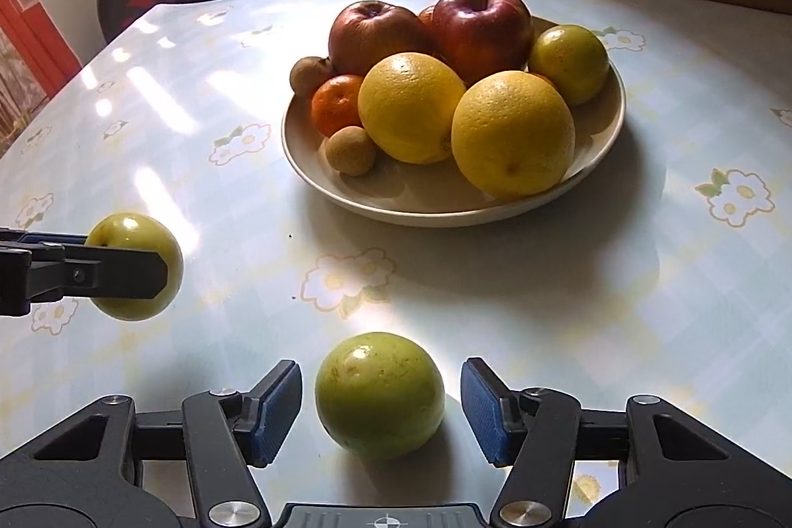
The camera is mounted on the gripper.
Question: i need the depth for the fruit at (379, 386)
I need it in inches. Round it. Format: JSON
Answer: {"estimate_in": 5}

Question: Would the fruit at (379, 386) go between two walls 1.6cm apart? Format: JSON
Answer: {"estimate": false}

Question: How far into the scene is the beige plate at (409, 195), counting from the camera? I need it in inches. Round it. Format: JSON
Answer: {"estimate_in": 10}

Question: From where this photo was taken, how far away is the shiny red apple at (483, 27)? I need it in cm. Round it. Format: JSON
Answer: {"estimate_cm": 24}

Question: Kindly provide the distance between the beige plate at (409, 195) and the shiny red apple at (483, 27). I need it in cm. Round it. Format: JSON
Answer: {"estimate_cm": 10}

